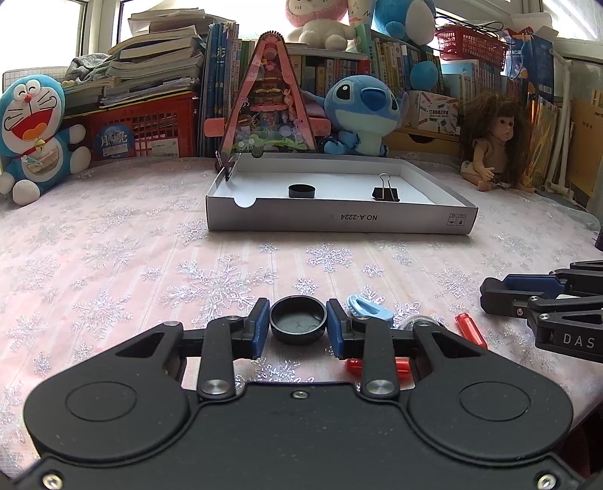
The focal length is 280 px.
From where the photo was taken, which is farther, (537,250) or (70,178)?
(70,178)

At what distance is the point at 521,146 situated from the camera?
0.488 m

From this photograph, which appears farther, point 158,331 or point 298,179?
point 298,179

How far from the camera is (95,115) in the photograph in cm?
43.4

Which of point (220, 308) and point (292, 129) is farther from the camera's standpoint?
point (292, 129)

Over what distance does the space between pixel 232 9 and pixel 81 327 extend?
82.0cm

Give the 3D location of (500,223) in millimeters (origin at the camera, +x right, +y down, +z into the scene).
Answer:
(300, -21, 344)

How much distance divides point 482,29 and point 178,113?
84.5 centimetres

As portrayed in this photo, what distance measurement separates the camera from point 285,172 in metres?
0.469

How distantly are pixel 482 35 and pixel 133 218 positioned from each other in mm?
922

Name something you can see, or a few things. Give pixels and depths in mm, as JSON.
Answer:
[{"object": "shallow white box", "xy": [339, 222], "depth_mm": 274}, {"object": "light blue clip", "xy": [371, 307], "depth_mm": 175}, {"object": "black binder clip", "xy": [385, 192], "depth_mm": 369}, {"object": "black round cap", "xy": [298, 319], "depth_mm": 162}]

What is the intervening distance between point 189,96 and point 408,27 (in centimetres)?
53.8

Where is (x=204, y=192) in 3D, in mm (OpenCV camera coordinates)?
(-129, -60, 362)

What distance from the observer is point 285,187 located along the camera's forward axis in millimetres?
395

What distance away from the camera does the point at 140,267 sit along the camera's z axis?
208 mm

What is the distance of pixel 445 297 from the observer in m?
0.199

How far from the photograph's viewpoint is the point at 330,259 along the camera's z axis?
24.0 cm

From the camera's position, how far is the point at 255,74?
0.399 meters
